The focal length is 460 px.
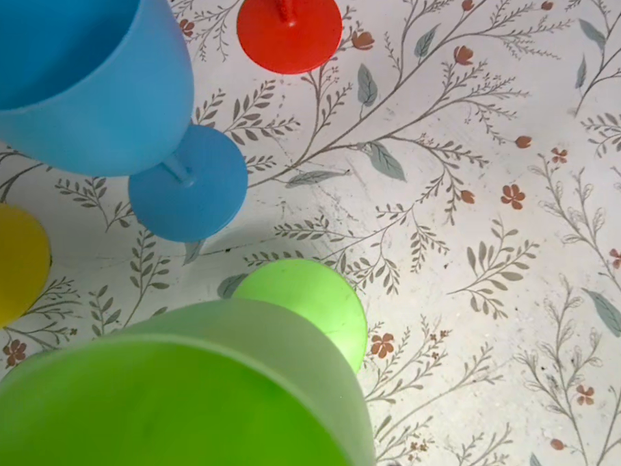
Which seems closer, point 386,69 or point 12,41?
point 12,41

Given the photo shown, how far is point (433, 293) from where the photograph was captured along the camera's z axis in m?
0.284

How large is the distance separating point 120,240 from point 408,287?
7.19 inches

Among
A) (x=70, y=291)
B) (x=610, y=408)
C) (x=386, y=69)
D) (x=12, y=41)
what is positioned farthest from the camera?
(x=386, y=69)

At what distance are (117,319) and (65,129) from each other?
0.163 m

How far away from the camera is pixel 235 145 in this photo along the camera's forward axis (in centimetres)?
31.8

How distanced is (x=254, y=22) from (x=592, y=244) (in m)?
0.276

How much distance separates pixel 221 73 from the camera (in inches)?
13.11

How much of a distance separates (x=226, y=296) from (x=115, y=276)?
6.9 centimetres

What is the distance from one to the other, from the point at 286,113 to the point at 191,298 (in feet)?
0.426

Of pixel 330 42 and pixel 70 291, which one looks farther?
pixel 330 42

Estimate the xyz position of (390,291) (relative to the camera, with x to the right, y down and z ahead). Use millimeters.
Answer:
(52, 35, 286)

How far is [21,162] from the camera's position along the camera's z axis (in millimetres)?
326

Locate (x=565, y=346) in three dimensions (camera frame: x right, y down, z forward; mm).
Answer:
(161, 67, 269)

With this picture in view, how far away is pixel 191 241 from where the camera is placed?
0.997ft

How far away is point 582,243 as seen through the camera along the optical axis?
0.931 feet

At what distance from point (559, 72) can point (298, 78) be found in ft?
0.624

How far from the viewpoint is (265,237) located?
0.301m

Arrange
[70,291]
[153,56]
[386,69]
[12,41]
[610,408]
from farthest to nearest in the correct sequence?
[386,69] → [70,291] → [610,408] → [12,41] → [153,56]

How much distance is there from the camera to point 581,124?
0.305m

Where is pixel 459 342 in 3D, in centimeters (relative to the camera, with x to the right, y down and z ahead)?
(9.3, 6.3, 27.5)

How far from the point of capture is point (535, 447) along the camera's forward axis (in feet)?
0.843

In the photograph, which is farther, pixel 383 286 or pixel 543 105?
pixel 543 105
